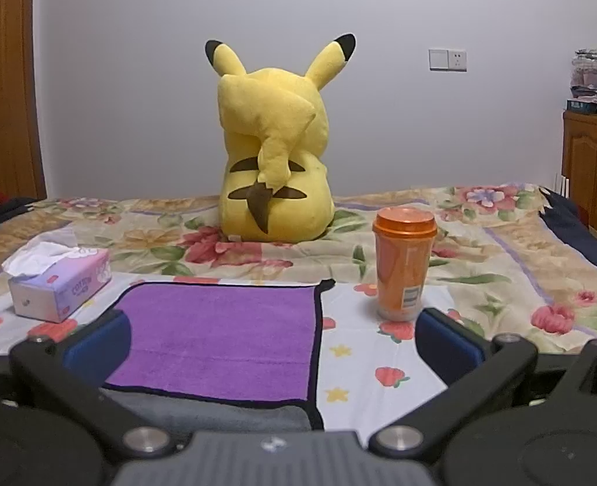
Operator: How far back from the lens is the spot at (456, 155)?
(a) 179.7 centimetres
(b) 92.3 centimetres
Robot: a
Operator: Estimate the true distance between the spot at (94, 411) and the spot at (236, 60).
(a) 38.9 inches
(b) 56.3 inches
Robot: a
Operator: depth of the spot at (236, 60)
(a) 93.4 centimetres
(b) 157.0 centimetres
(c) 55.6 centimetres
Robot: a
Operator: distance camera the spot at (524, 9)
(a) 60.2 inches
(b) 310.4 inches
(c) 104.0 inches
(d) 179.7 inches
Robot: a
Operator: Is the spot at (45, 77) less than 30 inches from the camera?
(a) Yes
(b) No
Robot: b
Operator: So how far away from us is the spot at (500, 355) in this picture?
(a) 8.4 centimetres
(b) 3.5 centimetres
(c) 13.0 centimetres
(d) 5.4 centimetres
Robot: a
